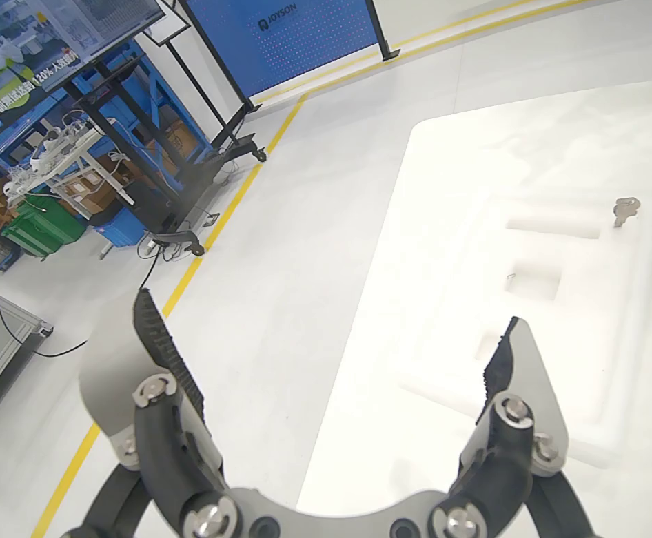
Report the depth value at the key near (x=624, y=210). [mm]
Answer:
Looking through the camera, the key near (x=624, y=210) is about 340 mm away.
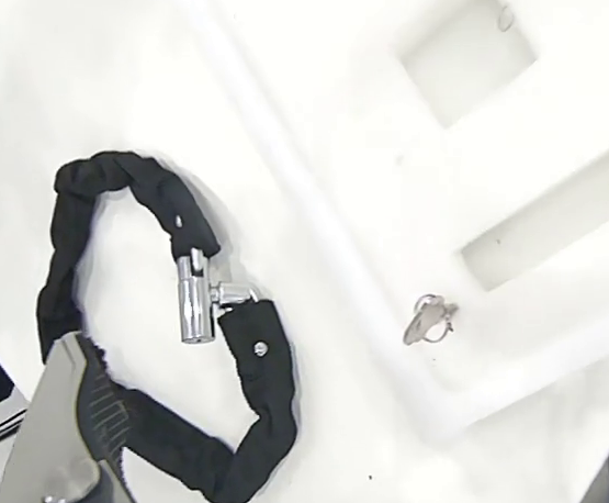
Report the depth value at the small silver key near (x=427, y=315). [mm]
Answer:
Looking through the camera, the small silver key near (x=427, y=315) is about 233 mm away.
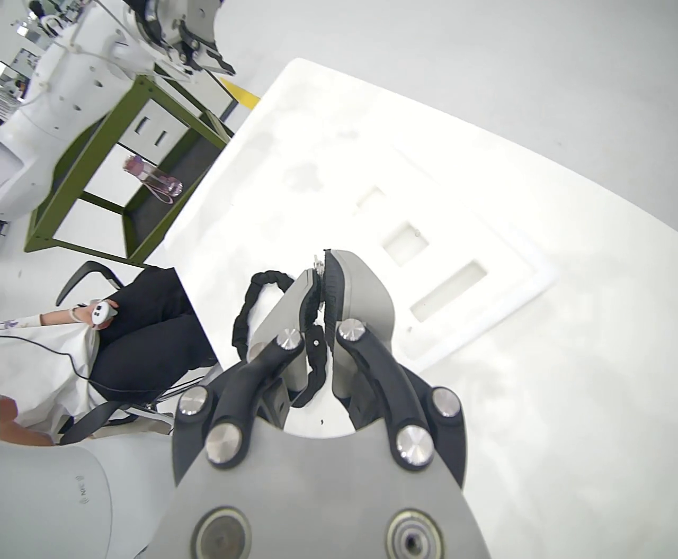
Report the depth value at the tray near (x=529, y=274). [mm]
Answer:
Looking through the camera, the tray near (x=529, y=274) is about 267 mm away.
